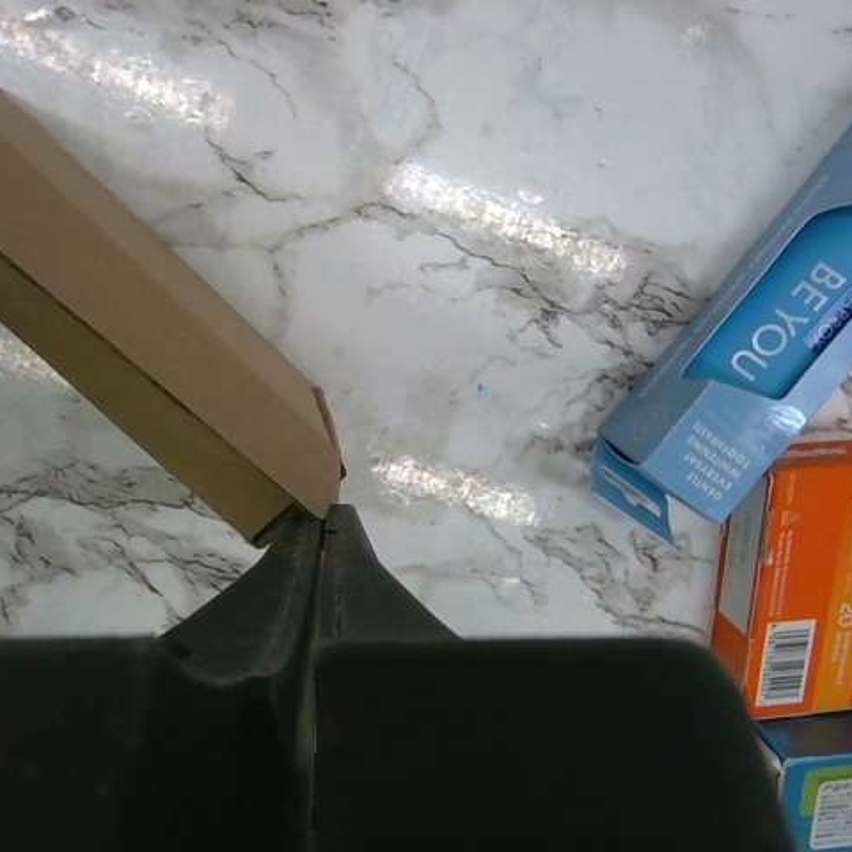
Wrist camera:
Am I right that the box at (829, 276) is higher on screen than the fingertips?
yes
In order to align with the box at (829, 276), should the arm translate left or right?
right
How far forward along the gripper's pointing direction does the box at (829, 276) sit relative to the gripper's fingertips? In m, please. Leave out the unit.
0.089
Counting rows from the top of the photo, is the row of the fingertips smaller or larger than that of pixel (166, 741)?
smaller
